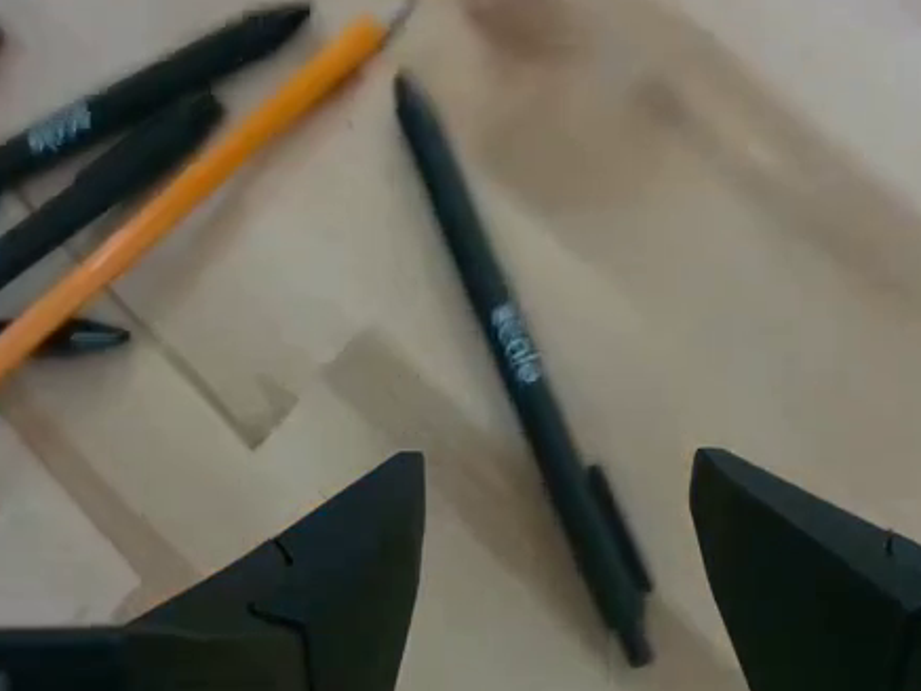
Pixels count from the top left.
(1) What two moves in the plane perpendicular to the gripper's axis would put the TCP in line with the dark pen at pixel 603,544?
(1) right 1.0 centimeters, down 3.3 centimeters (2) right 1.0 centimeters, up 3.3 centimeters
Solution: (1) right 1.0 centimeters, down 3.3 centimeters
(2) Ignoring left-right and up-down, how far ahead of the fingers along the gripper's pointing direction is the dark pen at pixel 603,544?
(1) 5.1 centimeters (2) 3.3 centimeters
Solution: (2) 3.3 centimeters
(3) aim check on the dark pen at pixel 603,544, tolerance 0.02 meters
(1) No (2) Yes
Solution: (1) No
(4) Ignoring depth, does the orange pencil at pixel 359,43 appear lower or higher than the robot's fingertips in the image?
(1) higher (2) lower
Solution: (1) higher
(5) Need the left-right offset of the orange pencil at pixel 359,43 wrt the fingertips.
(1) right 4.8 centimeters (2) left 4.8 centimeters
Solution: (2) left 4.8 centimeters
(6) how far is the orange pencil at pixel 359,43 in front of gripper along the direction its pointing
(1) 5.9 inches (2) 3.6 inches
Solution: (2) 3.6 inches
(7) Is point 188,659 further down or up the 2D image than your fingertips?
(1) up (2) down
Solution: (2) down
